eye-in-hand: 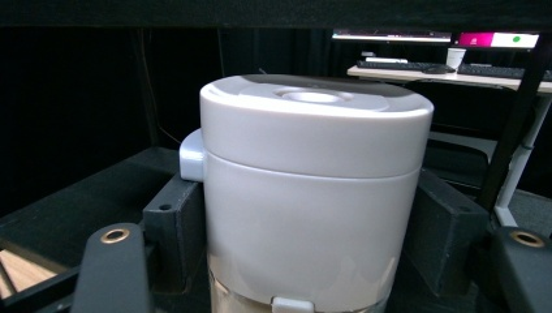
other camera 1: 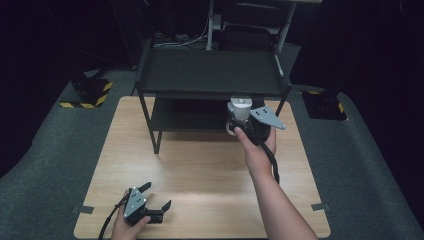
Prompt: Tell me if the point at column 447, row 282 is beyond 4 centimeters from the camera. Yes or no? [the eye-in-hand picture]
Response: yes

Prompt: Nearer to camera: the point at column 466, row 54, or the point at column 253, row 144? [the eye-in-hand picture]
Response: The point at column 253, row 144 is in front.

